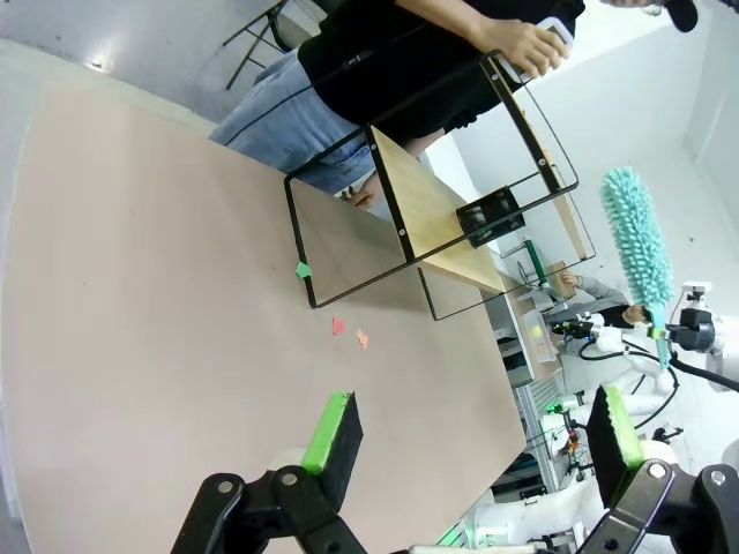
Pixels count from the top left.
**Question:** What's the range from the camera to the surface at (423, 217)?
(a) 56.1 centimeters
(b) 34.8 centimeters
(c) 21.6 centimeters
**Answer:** (a) 56.1 centimeters

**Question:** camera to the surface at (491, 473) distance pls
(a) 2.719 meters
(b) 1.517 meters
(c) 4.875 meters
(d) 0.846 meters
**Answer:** (d) 0.846 meters

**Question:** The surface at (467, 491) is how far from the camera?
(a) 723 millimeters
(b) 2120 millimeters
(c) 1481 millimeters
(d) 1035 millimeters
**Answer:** (a) 723 millimeters

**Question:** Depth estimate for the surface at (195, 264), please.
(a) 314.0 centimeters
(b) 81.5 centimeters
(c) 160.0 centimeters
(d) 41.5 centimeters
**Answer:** (d) 41.5 centimeters

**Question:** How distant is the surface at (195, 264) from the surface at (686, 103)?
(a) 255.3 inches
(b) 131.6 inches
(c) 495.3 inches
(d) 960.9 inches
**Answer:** (b) 131.6 inches

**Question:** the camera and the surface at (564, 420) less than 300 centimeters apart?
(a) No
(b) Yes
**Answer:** (b) Yes

